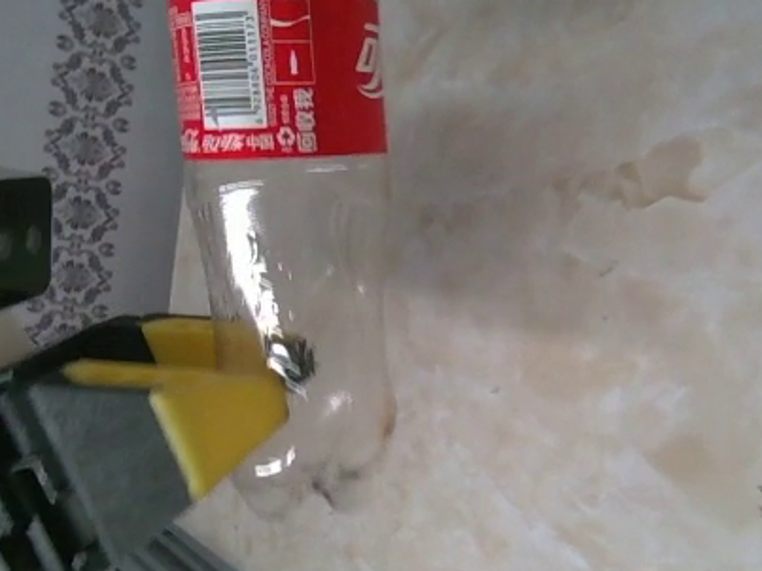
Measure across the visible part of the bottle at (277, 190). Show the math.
Actual span: about 6.2 cm
Edge pixels: (186, 196), (388, 184)
Apparent span = sqrt((388 - 186)^2 + (196 - 184)^2) = 202 px
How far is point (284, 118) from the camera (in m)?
0.206
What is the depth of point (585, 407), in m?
0.323
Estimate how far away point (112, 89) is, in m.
0.694
